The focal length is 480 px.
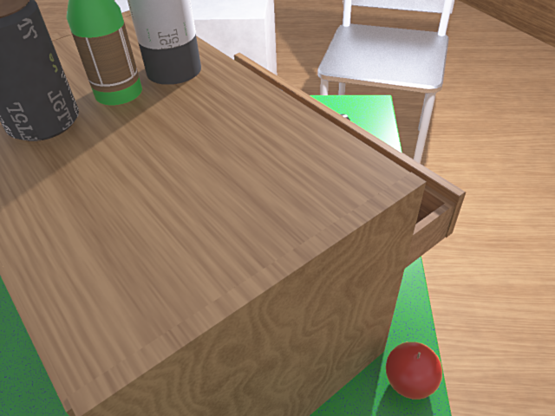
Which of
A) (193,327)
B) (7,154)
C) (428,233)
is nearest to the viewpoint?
(193,327)

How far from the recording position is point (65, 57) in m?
0.56

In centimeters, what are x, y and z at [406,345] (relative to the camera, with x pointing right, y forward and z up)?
(14.3, 53.4, -15.3)

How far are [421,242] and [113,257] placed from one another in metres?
0.33

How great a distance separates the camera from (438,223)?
0.53 meters

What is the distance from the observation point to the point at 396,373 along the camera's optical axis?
0.52m

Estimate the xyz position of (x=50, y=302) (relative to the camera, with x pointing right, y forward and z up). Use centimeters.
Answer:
(-15.0, 31.8, -6.3)

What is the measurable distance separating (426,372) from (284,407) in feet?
0.52

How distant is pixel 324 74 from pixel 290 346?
1461 mm

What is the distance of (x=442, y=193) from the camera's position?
0.54 m

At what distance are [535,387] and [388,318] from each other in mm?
1104

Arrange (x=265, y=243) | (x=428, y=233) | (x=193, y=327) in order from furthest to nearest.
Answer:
(x=428, y=233)
(x=265, y=243)
(x=193, y=327)

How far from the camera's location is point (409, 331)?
60.2 centimetres

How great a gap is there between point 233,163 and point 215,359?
16.5cm

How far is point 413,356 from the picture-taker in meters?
0.52

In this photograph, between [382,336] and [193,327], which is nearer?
[193,327]

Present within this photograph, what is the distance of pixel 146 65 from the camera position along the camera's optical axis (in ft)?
1.65

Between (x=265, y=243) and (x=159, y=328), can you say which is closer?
(x=159, y=328)

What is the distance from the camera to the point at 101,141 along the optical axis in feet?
1.45

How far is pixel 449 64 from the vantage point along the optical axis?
2.62 meters

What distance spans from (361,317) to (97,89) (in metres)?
0.34

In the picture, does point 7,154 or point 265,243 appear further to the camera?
point 7,154

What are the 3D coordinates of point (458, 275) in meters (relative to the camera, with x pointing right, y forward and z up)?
(0.617, 1.640, -0.229)
